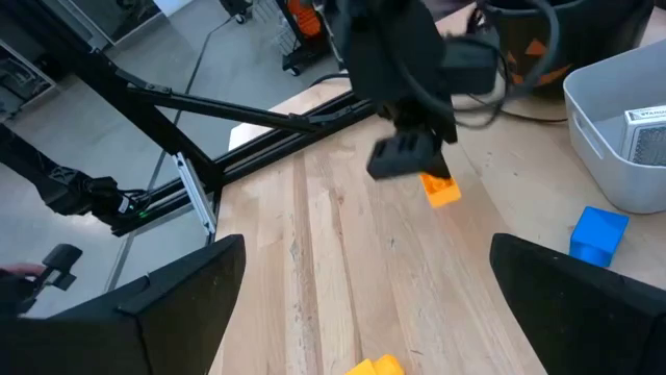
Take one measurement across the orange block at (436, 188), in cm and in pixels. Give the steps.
Real span ~ 3.1 cm
Edge pixels: (426, 192), (455, 182)
Apparent span = sqrt((455 - 426)**2 + (192 - 182)**2) = 31 px
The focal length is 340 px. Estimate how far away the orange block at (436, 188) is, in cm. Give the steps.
Depth = focal length * real span / apparent span = 340 * 3.1 / 31 = 34.0 cm
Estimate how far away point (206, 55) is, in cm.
391.9
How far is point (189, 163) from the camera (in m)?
0.592
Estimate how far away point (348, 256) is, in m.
0.429
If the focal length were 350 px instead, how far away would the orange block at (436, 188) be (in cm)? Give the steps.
Depth = focal length * real span / apparent span = 350 * 3.1 / 31 = 35.0 cm
